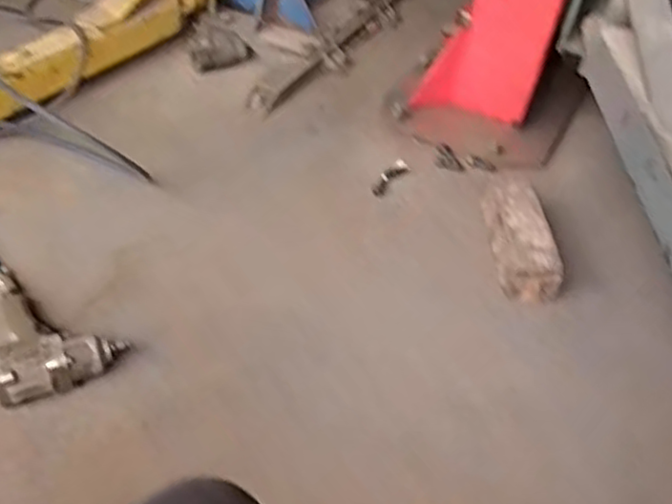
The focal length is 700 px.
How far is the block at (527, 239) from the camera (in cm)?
126.9
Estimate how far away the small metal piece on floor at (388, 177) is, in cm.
143.0
